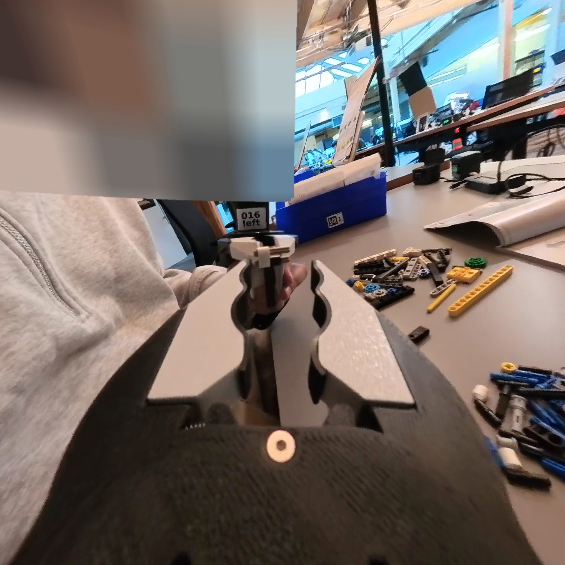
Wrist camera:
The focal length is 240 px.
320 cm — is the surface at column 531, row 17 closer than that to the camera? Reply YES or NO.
NO
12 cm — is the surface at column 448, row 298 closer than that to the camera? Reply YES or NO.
NO
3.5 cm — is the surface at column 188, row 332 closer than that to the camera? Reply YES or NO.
NO
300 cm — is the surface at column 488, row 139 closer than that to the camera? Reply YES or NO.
YES
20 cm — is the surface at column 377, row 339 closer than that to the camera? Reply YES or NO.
YES
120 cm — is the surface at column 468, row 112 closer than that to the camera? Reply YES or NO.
NO
